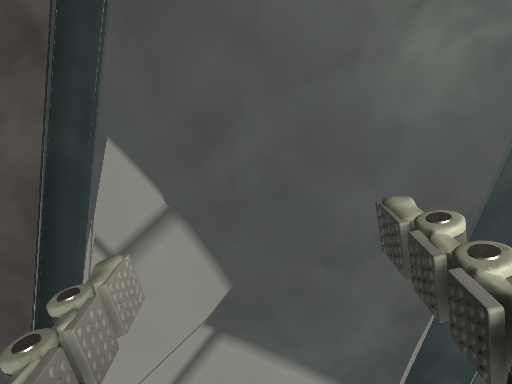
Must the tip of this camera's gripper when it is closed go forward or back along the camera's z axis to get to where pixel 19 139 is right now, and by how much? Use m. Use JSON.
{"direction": "forward", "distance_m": 0.050}

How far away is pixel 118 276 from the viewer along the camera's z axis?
142 mm

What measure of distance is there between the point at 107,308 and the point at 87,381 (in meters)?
0.026

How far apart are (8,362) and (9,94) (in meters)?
0.143

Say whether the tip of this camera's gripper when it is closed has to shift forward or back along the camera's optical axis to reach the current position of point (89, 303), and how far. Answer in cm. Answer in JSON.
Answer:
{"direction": "back", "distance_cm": 2.5}

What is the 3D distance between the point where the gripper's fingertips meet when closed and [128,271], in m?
0.051

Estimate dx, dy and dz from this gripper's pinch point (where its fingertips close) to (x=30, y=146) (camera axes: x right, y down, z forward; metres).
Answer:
(-0.118, -0.051, 0.051)

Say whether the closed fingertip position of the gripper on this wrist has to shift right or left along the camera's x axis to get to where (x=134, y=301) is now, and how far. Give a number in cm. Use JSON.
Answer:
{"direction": "left", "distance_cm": 4.8}

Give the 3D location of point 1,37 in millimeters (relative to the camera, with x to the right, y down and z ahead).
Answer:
(-122, -74, 182)

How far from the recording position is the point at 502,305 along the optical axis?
0.086 metres

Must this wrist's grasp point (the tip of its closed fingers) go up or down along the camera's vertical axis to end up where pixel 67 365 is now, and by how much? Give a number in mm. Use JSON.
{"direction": "down", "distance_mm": 20}

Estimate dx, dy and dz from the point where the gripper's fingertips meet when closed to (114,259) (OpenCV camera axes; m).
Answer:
(-0.055, 0.000, 0.001)

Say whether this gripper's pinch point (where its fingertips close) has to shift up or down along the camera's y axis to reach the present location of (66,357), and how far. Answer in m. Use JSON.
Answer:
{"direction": "down", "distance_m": 0.019}

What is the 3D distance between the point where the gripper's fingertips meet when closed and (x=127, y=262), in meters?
0.051

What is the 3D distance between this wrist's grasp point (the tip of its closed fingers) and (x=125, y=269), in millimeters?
51

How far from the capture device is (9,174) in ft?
0.667

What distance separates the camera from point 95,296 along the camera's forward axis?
0.133m

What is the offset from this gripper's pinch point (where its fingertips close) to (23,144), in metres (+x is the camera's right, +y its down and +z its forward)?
(-0.122, -0.052, 0.051)

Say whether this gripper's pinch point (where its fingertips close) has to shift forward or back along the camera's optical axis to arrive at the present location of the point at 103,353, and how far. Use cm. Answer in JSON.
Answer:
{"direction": "back", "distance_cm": 2.5}

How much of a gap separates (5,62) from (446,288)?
0.212 meters
